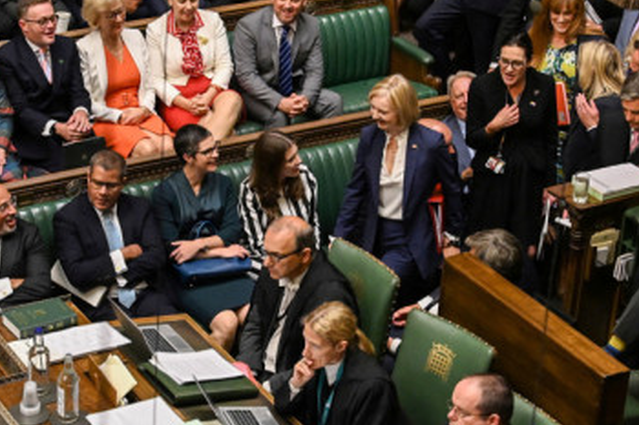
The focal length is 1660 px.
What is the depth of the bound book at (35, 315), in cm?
541.8
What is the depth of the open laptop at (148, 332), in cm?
541.4
